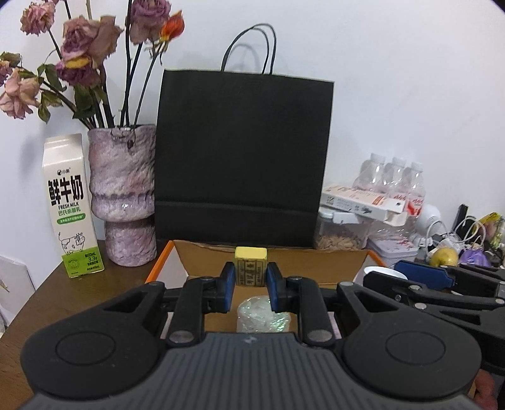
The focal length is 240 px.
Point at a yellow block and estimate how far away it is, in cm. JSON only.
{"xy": [249, 259], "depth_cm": 14.2}
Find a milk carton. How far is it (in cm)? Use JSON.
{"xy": [63, 158], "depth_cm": 26.1}
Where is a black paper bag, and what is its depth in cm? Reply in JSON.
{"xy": [242, 143], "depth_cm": 32.1}
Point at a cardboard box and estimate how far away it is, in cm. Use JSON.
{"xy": [183, 259], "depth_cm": 35.1}
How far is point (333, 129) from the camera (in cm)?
43.0
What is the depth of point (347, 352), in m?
0.050
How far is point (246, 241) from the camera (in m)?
0.365
